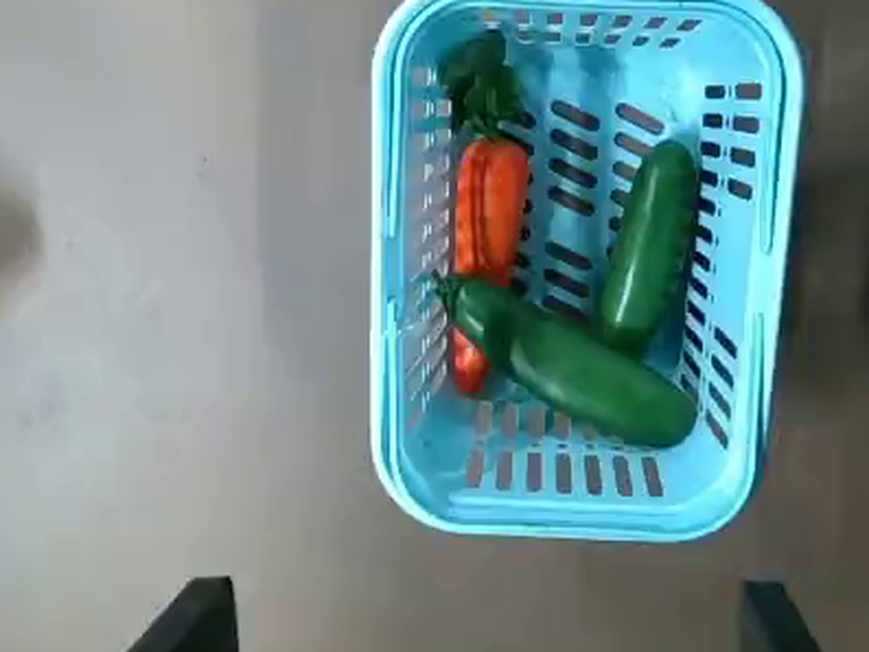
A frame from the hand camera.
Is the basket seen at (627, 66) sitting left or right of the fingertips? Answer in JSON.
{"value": "right"}

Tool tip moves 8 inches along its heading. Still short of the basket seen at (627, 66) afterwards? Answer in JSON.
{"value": true}

